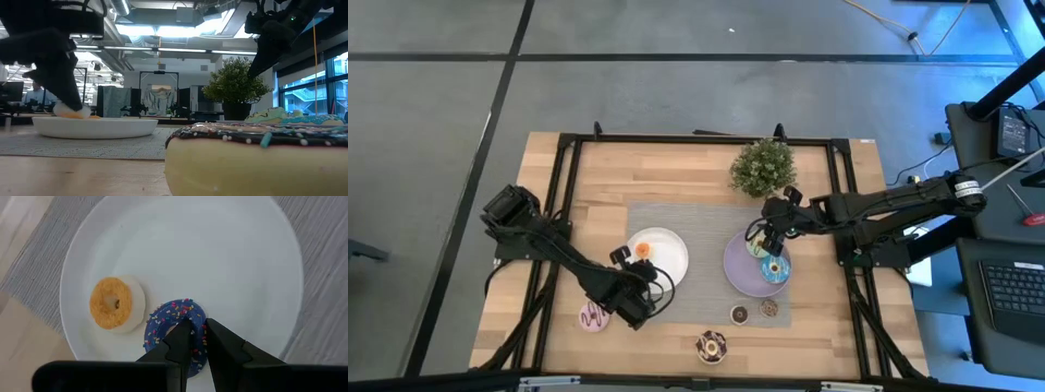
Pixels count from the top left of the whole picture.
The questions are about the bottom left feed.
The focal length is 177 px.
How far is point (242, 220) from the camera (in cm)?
13.7
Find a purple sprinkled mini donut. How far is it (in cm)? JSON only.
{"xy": [163, 318], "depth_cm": 10.2}
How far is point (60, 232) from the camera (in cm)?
19.7
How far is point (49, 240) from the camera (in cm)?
19.9
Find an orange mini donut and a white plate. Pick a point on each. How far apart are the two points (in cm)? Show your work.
Orange mini donut: at (111, 303), depth ≈ 14.0 cm
White plate: at (228, 256), depth ≈ 14.0 cm
Difference across the image ≈ 10.0 cm
Depth difference = 14.0 − 14.0 = 0.0 cm
Total distance = √(difference across the image² + depth difference²) = √(10.0² + 0.0²) = 10.0 cm
